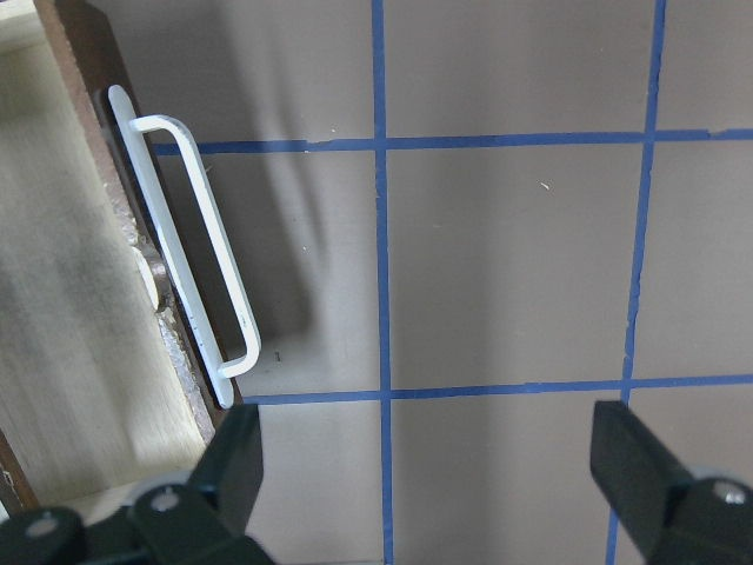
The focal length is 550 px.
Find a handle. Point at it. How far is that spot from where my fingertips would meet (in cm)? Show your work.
Where the fingertips would meet: at (425, 414), depth: about 15.9 cm
Handle: at (132, 126), depth: about 31.6 cm
Forward = object depth - fingertip depth = 31.6 - 15.9 = 15.7 cm
Right of the fingertips: about -15.7 cm
Down from the fingertips: about -12.7 cm
Straight-line distance = sqrt(forward^2 + right^2 + down^2) = sqrt(15.7^2 + (-15.7)^2 + (-12.7)^2) = 25.6 cm
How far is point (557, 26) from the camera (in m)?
0.460
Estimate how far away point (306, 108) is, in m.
0.465
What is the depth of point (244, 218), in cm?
48.5
